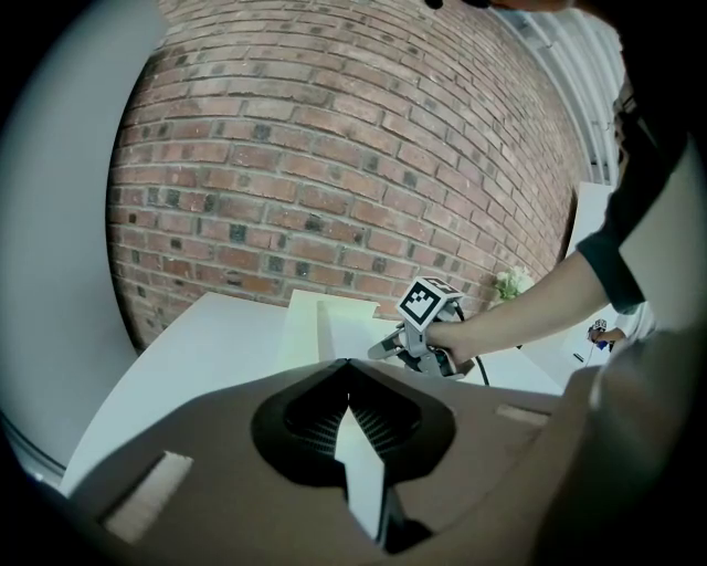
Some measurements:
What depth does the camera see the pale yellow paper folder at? around 359 mm
